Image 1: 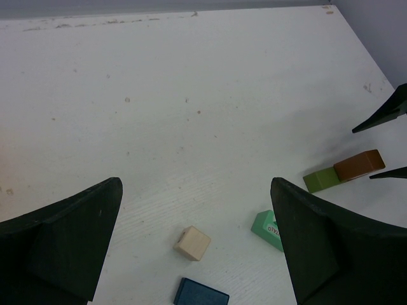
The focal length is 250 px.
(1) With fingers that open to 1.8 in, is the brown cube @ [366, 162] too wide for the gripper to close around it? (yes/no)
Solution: No.
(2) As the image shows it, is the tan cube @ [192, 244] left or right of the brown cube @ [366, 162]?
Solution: Left.
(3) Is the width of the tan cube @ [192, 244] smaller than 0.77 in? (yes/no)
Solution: No.
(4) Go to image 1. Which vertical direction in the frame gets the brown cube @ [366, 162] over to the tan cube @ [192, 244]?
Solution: Down.
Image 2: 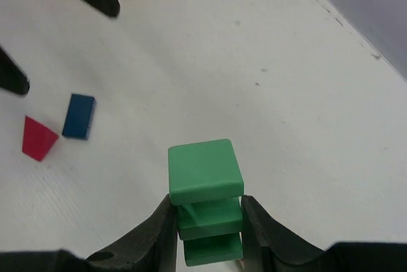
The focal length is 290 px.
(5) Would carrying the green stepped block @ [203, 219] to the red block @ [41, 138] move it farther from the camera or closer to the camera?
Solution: Farther.
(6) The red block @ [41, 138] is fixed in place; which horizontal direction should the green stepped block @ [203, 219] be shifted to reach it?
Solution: Left.
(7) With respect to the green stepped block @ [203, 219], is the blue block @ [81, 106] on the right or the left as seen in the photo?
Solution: Left.
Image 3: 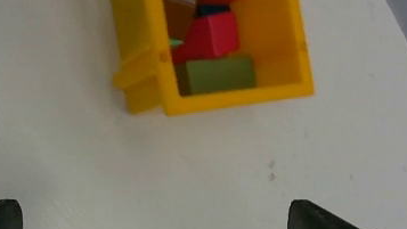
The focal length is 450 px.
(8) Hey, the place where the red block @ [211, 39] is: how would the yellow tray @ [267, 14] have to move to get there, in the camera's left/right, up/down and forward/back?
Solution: Left by 1.6 in, then down by 0.8 in, then back by 0.2 in.
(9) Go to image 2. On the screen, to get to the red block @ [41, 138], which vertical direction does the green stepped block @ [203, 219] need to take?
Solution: Up.
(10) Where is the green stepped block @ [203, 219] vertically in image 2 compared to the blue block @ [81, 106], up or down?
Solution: Down.
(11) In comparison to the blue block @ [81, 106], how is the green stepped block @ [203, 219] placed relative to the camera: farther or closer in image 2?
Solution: Closer.
